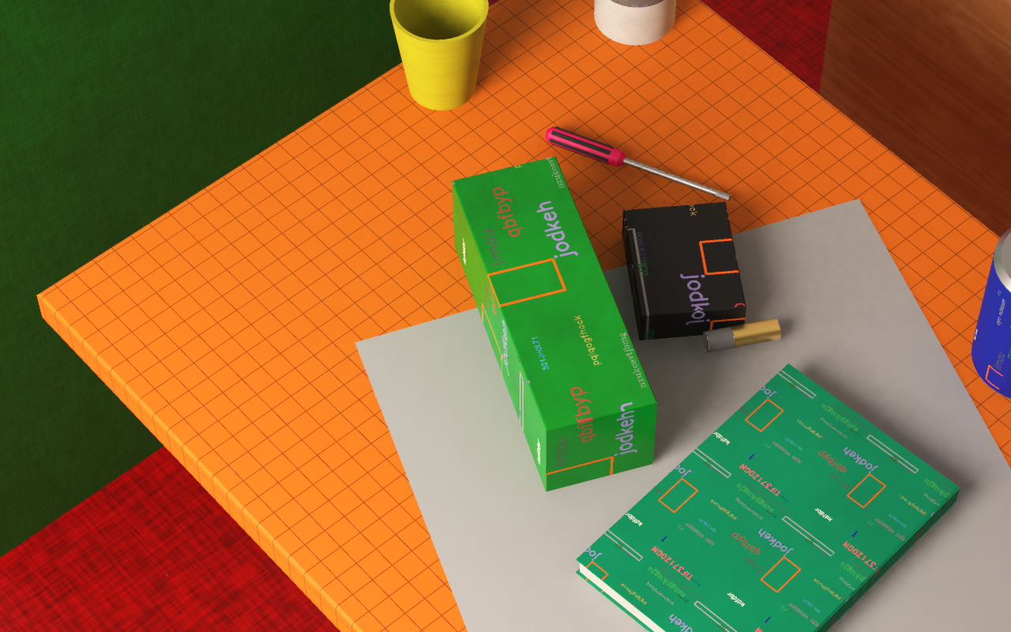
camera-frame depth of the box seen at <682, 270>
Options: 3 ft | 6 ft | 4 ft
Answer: 6 ft
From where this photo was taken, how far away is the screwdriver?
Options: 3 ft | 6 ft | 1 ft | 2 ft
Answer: 6 ft
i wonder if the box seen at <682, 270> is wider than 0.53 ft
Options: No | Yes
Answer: No
